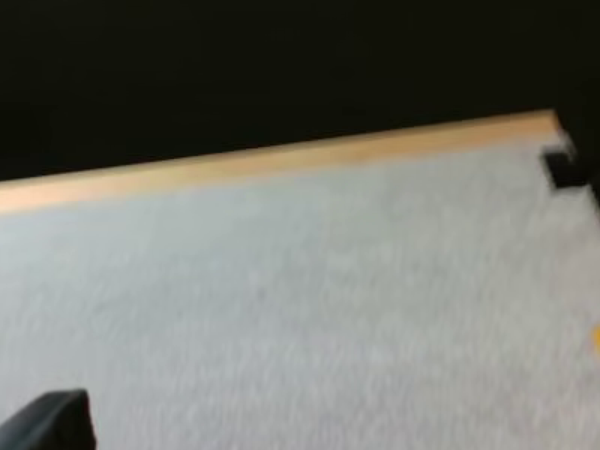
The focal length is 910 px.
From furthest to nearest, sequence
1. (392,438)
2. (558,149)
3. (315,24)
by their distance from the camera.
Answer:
(315,24)
(558,149)
(392,438)

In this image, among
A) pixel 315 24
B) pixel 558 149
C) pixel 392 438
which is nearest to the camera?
pixel 392 438

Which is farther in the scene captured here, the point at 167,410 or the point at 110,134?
the point at 110,134

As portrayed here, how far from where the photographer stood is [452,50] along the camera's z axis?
1.225 m

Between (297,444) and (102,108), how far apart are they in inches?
33.04

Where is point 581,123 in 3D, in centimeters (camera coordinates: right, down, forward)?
(36.7, -13.2, 118.8)

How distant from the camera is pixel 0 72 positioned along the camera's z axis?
4.337ft

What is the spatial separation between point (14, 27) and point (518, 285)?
89.9 centimetres

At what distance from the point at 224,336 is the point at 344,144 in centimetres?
27.0

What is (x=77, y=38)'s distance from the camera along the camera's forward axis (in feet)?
4.209

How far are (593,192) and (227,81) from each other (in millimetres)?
660

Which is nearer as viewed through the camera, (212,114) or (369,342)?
(369,342)

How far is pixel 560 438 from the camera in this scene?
0.541m

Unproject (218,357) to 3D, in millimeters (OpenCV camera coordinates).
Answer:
(-59, 96, 658)

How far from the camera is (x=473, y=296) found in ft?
2.165

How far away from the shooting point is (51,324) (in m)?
0.731

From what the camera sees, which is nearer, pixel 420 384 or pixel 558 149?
pixel 420 384

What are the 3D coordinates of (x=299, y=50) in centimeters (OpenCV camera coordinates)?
(-0.1, -24.2, 126.9)

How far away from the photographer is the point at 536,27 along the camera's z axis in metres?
1.220

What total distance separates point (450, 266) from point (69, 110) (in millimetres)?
792

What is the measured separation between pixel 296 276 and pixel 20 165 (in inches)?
30.85

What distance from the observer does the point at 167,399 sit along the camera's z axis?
0.635 meters

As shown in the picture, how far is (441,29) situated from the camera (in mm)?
1233
